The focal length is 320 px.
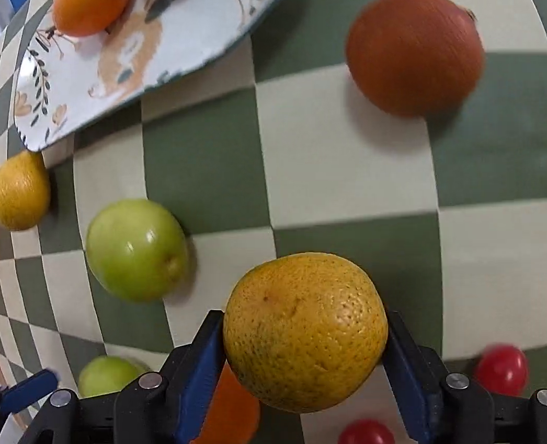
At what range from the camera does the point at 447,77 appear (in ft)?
0.290

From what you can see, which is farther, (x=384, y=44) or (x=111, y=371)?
(x=111, y=371)

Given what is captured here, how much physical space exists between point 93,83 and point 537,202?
0.284m

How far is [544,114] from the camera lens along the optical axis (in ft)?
0.351

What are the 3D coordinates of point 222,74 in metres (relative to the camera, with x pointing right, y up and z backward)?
(-0.030, 0.082, -0.165)

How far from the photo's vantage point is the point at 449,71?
87mm

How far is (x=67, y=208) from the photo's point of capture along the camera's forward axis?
0.734 ft

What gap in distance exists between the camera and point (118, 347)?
21.5 centimetres

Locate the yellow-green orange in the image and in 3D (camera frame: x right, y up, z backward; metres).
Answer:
(305, 332), at (0.009, -0.030, -0.085)

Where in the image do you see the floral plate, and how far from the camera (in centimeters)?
[180, 53], 16.3 centimeters

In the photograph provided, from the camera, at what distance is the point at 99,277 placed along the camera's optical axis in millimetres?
151

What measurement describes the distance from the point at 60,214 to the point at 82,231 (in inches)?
1.45

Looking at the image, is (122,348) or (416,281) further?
(122,348)

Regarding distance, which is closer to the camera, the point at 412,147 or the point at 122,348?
the point at 412,147

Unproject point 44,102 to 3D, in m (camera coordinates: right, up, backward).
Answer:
(-0.206, 0.107, -0.219)

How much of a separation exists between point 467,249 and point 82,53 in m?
0.296

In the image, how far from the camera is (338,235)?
0.150m

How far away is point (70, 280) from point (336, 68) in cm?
25.2

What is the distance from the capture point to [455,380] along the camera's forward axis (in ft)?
0.218
